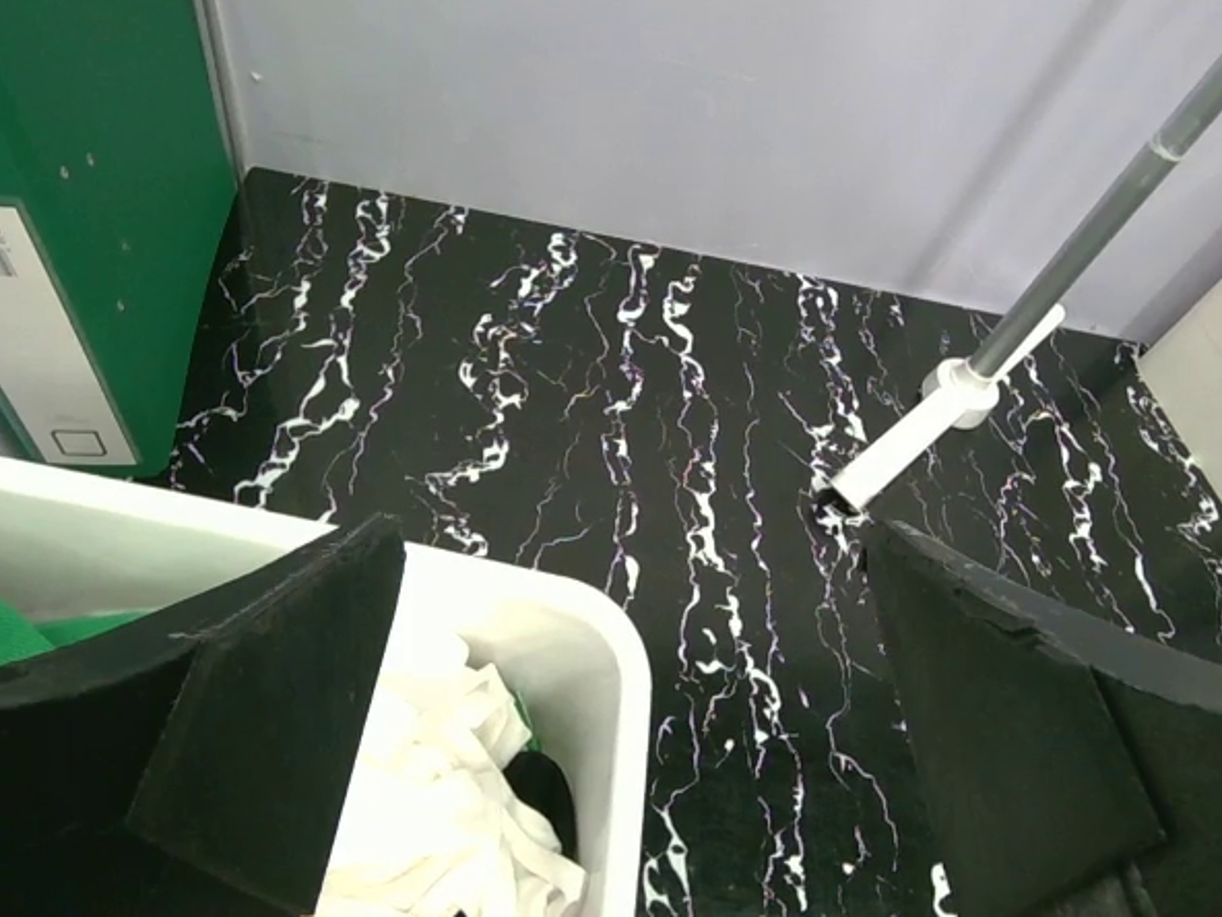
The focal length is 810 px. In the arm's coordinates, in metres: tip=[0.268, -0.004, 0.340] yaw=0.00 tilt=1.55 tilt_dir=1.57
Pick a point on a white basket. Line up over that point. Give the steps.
White basket: at (77, 544)
Spot straight below the gripper: (531, 797)
Offset right in the picture ≈ -0.189 m
Offset up in the picture ≈ 0.084 m
Picture right, in the arm's axes = (cos(yaw), sin(yaw)) = (cos(0.00), sin(0.00)) = (1.000, 0.000)
Picture up, in the arm's axes = (-sin(yaw), cos(yaw)) = (0.000, 1.000)
Move = offset right × picture right + offset up × picture up = -0.189 × (1.000, 0.000) + 0.084 × (0.000, 1.000) = (-0.189, 0.084) m
New position = tip + move = (0.268, -0.004) + (-0.189, 0.084) = (0.079, 0.080) m
Length of the move = √((-0.189)² + 0.084²) = 0.207 m
Lined up already (within 0.02 m)? 0.207 ≥ 0.02, so no
